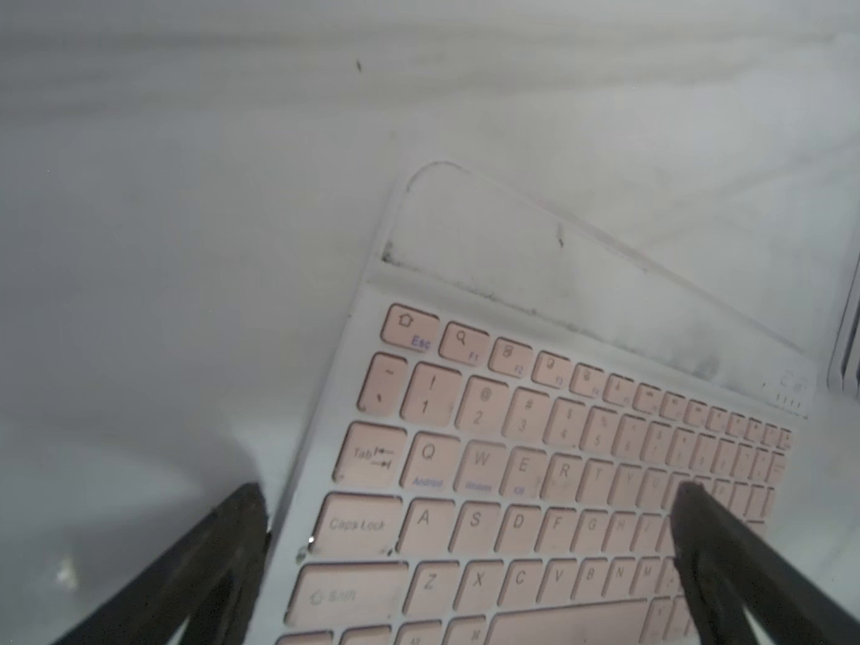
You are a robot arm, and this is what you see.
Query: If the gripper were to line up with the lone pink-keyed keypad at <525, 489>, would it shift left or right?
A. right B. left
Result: A
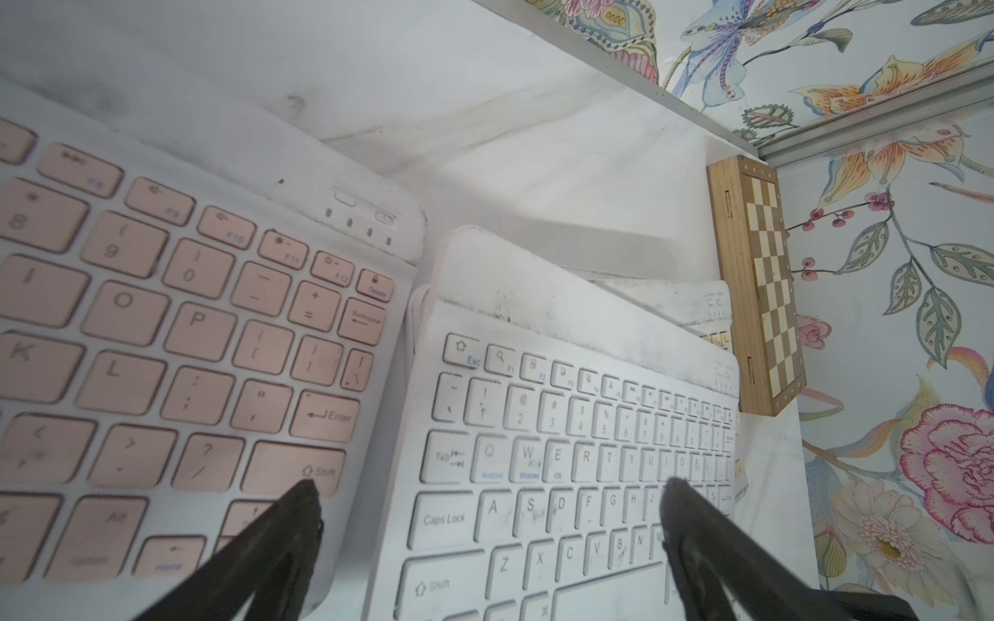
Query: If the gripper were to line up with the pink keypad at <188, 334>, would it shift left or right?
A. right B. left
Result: B
